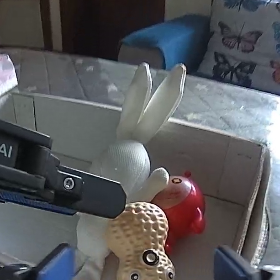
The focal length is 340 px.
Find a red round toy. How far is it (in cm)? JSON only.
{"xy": [185, 205], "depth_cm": 24.0}
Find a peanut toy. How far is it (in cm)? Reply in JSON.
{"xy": [144, 255], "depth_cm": 19.9}
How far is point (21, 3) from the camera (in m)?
2.315
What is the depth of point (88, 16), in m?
2.392
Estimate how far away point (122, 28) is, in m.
2.316
